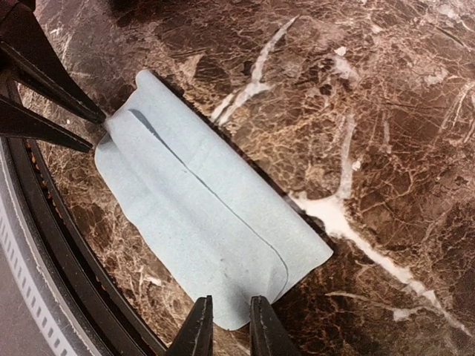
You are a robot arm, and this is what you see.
Question: What offset, measured in the gripper's frame, separates the fingertips from the light blue cloth at (226,236) in centimetres? Leave out the unit. Positive means right and up and forward.
Answer: [-0.2, +1.7, +2.6]

